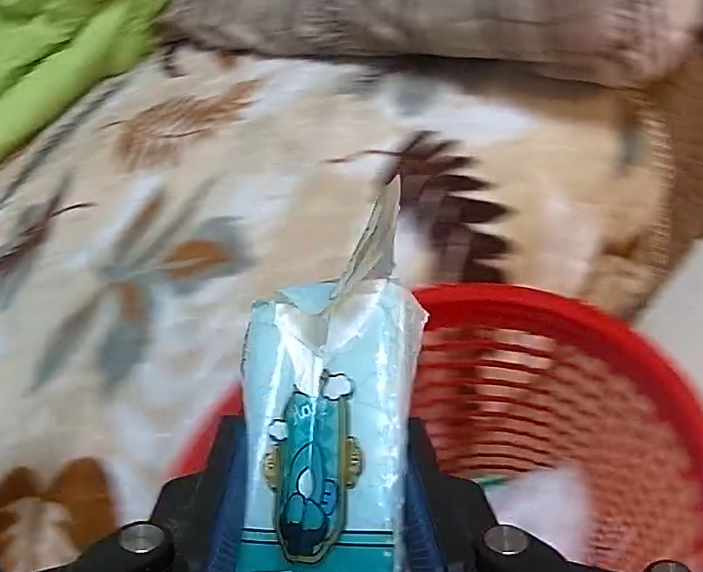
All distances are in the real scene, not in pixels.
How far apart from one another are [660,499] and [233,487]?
16.2 cm

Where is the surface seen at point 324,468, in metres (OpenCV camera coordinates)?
(-0.005, 0.036, 0.105)

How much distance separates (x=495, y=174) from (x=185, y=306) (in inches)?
7.38

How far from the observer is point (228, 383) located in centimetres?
26.2

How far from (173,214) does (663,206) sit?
1.123ft

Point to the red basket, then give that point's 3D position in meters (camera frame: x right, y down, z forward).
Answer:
(670,413), at (0.110, 0.043, 0.166)

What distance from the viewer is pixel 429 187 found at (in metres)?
0.307

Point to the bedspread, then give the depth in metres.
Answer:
[143,222], 0.371 metres

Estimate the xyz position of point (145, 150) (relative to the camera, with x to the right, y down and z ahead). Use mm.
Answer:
(-178, -118, 453)

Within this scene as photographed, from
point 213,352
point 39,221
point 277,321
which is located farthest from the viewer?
point 39,221

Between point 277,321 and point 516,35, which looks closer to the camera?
point 277,321

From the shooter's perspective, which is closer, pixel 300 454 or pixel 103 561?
pixel 103 561

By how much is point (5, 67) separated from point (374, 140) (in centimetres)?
57.7

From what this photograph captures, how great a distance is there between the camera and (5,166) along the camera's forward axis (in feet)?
1.884

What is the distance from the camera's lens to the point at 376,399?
0.109 m

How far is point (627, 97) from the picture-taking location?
317 millimetres

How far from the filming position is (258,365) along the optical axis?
118mm

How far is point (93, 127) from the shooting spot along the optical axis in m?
0.542

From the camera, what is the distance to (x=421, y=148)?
32.6 cm

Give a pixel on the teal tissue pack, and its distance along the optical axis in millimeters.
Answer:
(325, 459), 106 millimeters
